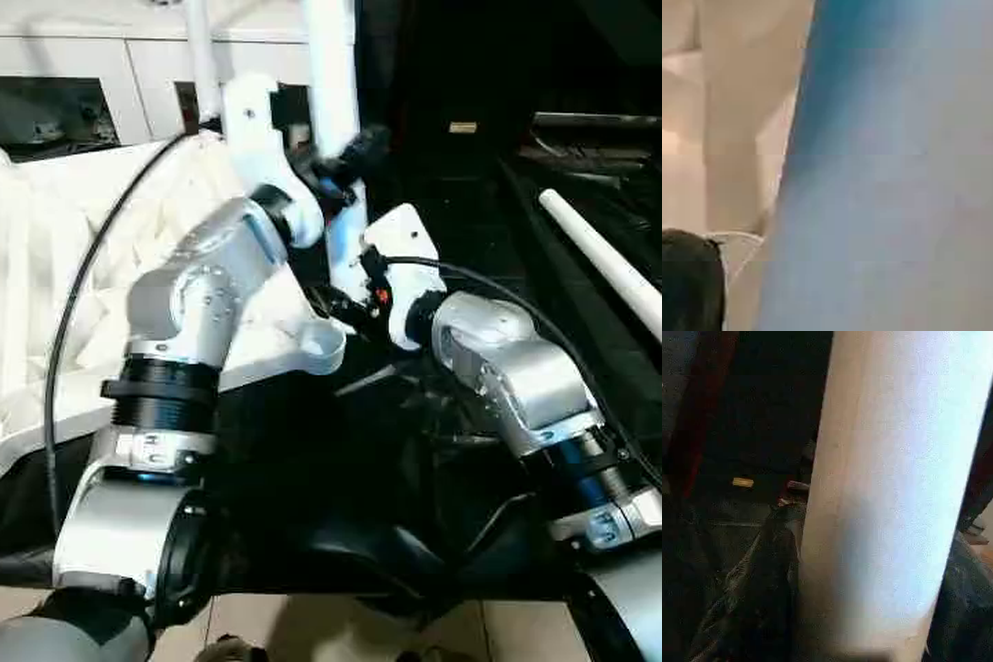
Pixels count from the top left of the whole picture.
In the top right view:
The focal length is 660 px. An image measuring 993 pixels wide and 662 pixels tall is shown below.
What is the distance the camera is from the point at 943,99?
55mm

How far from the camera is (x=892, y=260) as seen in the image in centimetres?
5.9

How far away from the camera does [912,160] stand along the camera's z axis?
0.186ft

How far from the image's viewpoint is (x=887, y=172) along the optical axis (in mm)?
58

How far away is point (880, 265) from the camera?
0.195 ft

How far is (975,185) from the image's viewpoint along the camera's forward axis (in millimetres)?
56

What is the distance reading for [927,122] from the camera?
0.182 ft

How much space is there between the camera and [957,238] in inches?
2.25
